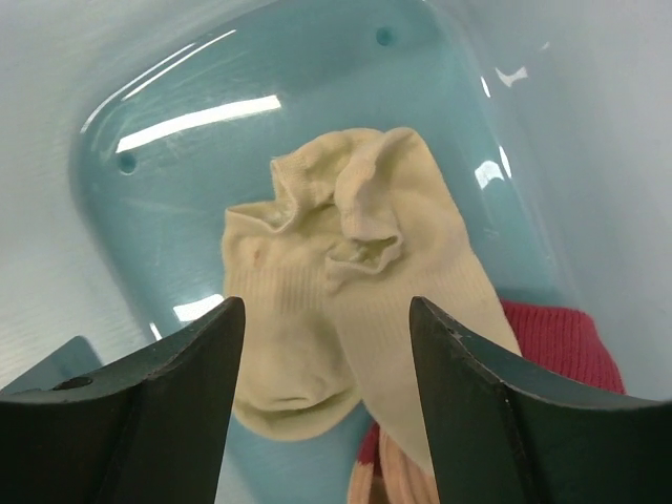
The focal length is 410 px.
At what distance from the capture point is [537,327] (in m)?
0.19

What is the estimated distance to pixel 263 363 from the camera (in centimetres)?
19.1

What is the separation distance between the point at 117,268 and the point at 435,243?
143 mm

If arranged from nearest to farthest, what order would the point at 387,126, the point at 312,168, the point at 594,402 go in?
the point at 594,402 → the point at 312,168 → the point at 387,126

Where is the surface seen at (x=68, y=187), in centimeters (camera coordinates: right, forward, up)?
(-11.9, 18.1, 3.0)

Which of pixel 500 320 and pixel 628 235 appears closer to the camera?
pixel 500 320

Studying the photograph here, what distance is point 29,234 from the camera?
0.606ft

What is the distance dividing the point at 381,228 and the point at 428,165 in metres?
0.04

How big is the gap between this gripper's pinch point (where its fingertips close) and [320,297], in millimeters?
37

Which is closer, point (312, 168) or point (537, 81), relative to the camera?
point (312, 168)

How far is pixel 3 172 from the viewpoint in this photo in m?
0.18

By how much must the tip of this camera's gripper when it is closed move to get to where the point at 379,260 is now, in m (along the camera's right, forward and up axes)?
(0.021, 0.015, 0.018)

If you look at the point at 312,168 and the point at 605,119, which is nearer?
the point at 312,168

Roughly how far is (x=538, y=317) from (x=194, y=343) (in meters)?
0.15

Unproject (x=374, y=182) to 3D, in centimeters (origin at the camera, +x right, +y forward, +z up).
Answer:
(1.5, 15.9, 2.8)

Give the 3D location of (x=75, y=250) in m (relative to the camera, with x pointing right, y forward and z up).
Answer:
(-0.119, 0.186, 0.002)

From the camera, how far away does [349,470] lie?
0.21 meters

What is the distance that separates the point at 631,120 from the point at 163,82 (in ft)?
0.73

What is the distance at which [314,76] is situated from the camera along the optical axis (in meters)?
0.18

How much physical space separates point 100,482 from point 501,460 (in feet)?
0.21

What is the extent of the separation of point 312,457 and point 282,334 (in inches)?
2.84

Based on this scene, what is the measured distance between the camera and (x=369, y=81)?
18.4 cm

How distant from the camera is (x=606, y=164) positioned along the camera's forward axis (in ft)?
0.66

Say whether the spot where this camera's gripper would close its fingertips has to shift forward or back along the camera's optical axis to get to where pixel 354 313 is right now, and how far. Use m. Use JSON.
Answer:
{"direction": "forward", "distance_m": 0.022}

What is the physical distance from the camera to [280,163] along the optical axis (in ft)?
0.53

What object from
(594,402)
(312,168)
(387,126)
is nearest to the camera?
(594,402)

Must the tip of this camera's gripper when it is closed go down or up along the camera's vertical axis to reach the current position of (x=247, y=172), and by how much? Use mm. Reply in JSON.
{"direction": "up", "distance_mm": 58}
